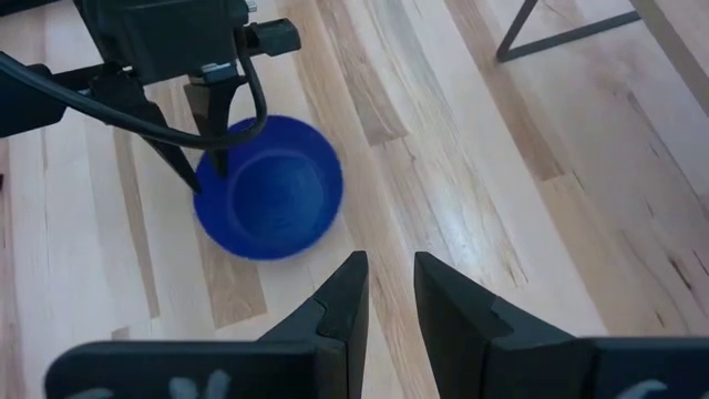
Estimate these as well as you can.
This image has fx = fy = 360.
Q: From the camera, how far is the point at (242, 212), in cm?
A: about 32.7 cm
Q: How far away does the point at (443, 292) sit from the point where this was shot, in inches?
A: about 3.1 in
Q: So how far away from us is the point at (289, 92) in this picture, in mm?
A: about 361 mm
